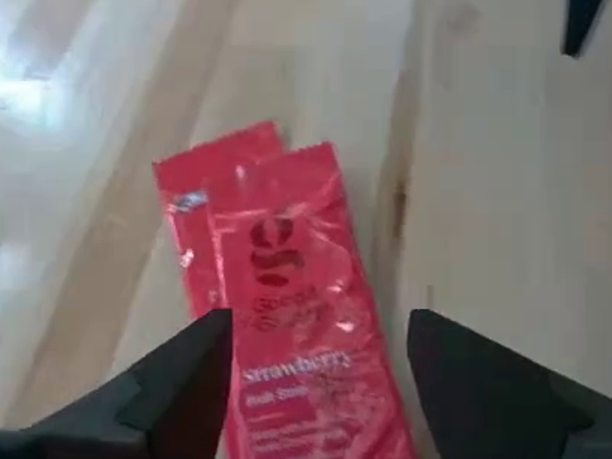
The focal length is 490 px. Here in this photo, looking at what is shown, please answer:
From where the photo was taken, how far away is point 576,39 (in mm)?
105

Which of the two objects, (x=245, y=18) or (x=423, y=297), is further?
(x=245, y=18)

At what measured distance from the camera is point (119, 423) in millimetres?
56

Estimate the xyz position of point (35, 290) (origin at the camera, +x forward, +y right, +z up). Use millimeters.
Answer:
(172, -100, -22)

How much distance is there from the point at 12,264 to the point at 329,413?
137 millimetres

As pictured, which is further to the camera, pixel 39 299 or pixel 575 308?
pixel 39 299

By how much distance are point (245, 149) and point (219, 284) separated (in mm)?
52

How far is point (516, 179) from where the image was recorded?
0.539 feet

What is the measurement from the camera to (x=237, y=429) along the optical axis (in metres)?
0.124

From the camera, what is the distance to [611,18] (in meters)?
0.194

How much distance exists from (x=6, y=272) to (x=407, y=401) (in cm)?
15.3

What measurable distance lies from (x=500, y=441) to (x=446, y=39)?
172 mm

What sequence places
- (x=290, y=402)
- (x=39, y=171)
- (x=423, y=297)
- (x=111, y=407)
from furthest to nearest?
(x=39, y=171)
(x=423, y=297)
(x=290, y=402)
(x=111, y=407)

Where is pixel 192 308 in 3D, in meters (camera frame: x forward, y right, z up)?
(0.146, -0.035, -0.024)

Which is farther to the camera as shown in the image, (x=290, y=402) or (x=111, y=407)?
(x=290, y=402)

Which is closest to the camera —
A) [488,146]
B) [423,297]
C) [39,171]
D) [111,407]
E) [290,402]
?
[111,407]

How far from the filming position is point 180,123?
203 mm

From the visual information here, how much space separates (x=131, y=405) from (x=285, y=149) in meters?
0.137

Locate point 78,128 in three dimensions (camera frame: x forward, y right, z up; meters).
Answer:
(0.213, -0.102, 0.045)

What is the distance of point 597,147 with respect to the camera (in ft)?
0.544

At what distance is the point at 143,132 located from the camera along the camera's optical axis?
0.670ft

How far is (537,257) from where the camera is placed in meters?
0.149
